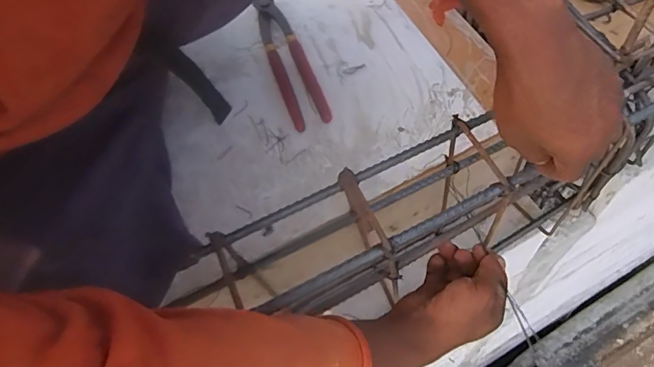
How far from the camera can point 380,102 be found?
519 millimetres

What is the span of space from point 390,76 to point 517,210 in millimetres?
260

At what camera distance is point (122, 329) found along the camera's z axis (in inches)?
10.71

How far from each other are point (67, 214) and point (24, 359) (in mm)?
178

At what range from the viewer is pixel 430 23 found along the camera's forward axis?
1.831 feet

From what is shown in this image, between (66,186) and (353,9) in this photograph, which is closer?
(66,186)

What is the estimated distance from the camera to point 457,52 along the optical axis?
52.5 cm

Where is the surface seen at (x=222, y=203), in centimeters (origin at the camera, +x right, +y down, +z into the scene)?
(-10.1, 1.8, 49.4)

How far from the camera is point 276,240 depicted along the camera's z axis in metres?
0.468

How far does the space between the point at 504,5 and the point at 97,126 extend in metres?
0.340

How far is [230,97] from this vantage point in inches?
21.89

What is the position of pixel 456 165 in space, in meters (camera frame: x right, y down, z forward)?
(0.126, -0.018, 0.445)

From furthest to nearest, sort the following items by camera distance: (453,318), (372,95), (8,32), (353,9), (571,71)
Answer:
1. (353,9)
2. (372,95)
3. (453,318)
4. (571,71)
5. (8,32)

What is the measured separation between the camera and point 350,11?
22.95 inches

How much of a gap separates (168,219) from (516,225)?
1.410ft

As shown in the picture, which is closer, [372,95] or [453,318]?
[453,318]

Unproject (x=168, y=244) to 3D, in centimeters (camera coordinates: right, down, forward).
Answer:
(-12.2, 4.6, 40.1)

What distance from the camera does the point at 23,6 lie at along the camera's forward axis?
227mm

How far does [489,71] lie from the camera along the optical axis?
1.675 ft

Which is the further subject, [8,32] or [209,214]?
[209,214]

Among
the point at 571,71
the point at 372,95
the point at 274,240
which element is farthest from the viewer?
the point at 372,95

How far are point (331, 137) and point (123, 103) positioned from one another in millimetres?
194

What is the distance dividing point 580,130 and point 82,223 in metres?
0.354
